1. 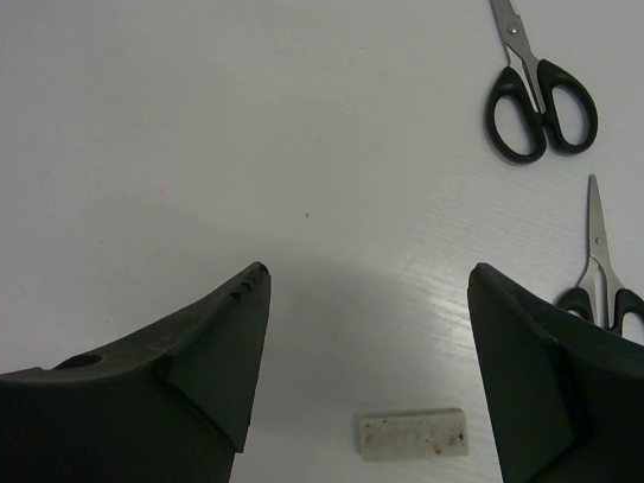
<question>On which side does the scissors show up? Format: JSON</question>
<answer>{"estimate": "right"}</answer>
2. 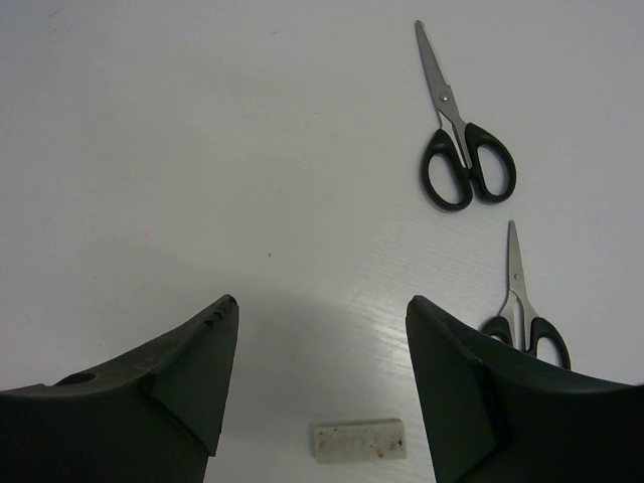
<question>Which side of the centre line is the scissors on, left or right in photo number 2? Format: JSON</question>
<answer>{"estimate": "right"}</answer>
